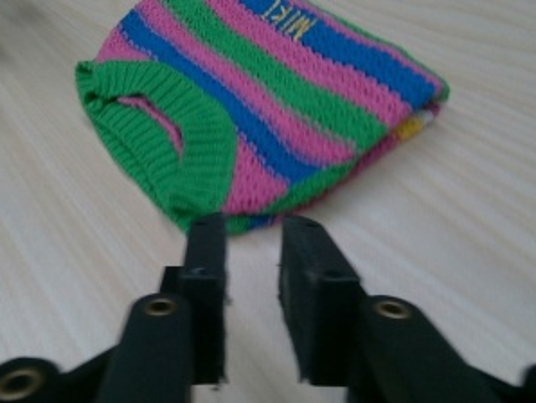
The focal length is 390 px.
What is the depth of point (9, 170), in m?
0.206
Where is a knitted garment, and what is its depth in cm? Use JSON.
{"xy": [249, 99], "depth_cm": 18.4}
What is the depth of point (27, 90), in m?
0.238
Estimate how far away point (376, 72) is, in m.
0.170
